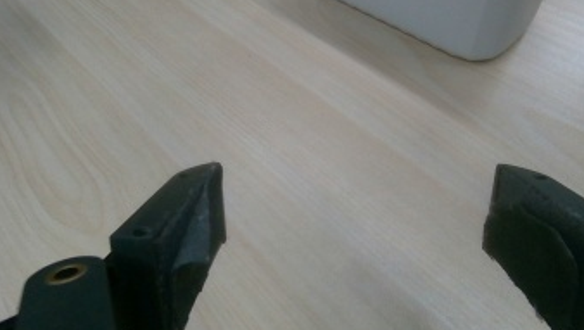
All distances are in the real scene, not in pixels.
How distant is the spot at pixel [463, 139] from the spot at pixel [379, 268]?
8.0 centimetres
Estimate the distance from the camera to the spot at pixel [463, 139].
18.3 centimetres
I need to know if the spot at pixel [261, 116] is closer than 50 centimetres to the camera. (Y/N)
Y
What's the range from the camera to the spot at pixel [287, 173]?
18.7 centimetres
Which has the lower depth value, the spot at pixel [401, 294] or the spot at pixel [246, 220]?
the spot at pixel [401, 294]
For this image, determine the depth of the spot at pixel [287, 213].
17.5 centimetres
